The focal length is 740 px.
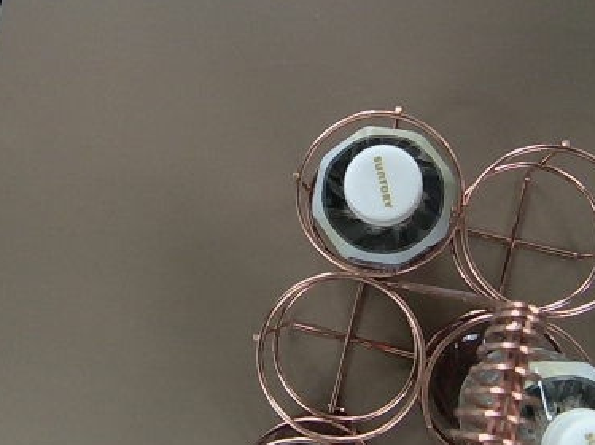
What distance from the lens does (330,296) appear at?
0.500 meters

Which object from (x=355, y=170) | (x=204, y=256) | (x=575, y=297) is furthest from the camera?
(x=204, y=256)

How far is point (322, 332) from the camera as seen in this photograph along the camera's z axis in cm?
49.5

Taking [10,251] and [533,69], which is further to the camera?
[10,251]

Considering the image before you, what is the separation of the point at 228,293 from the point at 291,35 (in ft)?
0.609

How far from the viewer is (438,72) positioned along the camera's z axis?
503 mm

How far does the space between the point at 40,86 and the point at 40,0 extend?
0.216ft

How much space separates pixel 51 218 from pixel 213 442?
0.196 m

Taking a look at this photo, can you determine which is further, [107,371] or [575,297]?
[107,371]

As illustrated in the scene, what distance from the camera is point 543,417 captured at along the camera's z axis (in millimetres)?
302

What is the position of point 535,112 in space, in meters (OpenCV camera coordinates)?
(0.157, -0.073, 0.493)

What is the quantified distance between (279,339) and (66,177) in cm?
19.4

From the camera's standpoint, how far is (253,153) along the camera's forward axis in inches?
20.26

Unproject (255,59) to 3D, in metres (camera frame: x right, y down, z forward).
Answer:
(-0.030, -0.115, 0.520)

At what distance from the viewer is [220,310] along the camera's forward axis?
20.01 inches

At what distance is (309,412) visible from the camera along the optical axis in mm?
493

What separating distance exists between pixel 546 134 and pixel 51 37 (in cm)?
35.8

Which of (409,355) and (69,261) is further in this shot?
(69,261)

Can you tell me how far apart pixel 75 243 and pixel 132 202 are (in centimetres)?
5.1

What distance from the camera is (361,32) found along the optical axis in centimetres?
51.2

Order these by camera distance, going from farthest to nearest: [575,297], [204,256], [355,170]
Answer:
[204,256] > [575,297] > [355,170]

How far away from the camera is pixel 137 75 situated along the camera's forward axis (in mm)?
530

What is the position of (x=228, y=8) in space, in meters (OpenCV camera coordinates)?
(-0.050, -0.153, 0.526)
